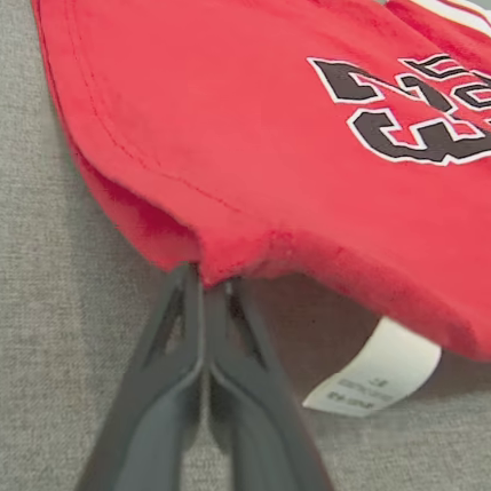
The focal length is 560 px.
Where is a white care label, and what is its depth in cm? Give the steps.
Pixel: (394, 365)
Endpoints: (342, 414), (417, 336)
Size in pixels = sqrt((417 - 342)^2 + (414 - 336)^2) = 108 px
Actual size: about 2.9 cm
Distance = focal length * actual size / size in pixels = 560 * 2.9 / 108 = 15.0 cm
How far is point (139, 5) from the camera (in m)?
0.308
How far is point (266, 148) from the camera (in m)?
0.241
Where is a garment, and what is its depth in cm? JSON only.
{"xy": [394, 148], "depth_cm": 26.6}
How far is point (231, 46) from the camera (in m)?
0.298
